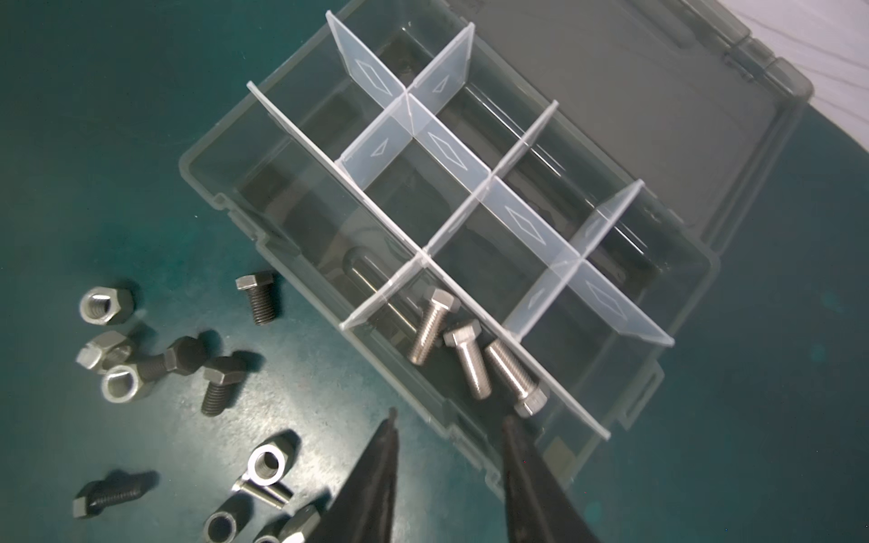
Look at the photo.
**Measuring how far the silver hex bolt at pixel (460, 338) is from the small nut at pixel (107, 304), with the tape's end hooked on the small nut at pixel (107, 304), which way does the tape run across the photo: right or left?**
Right

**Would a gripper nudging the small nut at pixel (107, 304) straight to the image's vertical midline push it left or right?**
Right

